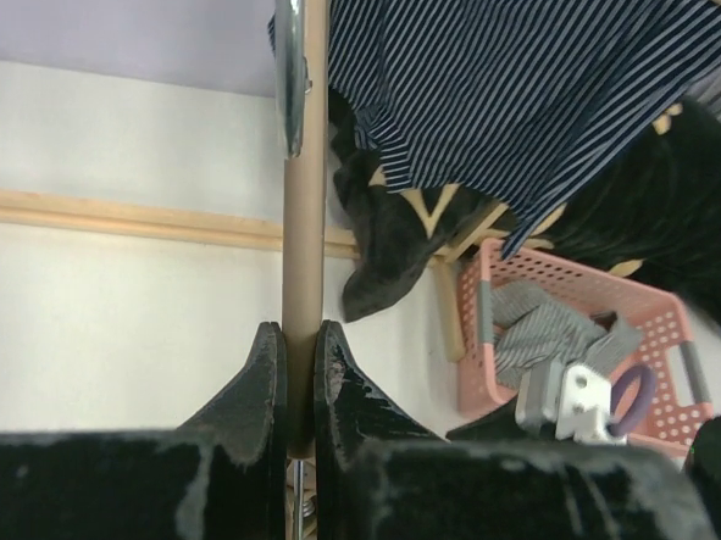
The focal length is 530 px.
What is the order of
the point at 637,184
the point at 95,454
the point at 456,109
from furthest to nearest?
the point at 637,184
the point at 456,109
the point at 95,454

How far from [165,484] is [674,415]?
77.0 cm

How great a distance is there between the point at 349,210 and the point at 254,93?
270mm

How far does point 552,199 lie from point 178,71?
0.53m

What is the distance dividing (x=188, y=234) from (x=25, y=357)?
207 millimetres

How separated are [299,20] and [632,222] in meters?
0.66

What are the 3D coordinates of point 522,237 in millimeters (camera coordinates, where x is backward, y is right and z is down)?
(-424, 125, -26)

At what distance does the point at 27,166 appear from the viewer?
0.56 meters

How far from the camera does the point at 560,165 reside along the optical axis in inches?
15.01

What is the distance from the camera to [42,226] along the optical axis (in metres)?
0.53

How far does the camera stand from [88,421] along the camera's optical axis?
0.46m

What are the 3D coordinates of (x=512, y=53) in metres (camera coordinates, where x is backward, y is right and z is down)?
(-0.375, 0.105, -0.151)

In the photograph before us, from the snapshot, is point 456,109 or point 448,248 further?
point 448,248

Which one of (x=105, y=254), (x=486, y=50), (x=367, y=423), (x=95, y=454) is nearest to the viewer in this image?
(x=95, y=454)

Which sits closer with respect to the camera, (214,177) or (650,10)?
(650,10)

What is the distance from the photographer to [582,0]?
33.4cm

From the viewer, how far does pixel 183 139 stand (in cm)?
66.1

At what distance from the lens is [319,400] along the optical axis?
92 mm

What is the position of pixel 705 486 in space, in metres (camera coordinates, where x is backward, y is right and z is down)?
(-0.281, 0.173, 0.109)

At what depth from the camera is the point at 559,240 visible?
2.218ft

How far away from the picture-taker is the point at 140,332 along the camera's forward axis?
52.1 centimetres

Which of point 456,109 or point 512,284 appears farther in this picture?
point 512,284

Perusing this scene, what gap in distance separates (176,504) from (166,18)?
0.71m
